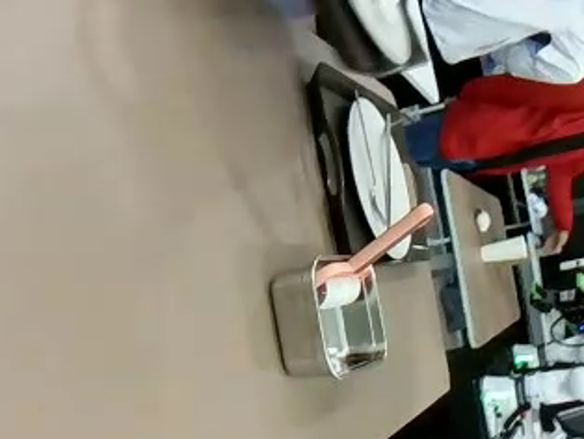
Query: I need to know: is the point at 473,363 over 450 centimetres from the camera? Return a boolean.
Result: False
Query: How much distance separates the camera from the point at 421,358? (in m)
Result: 1.107 metres
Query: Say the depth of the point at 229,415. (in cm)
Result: 56.7 centimetres
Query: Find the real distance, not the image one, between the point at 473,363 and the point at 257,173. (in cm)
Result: 171.9 centimetres
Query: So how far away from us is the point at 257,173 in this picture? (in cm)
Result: 71.8 centimetres
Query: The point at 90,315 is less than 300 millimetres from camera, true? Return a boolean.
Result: False
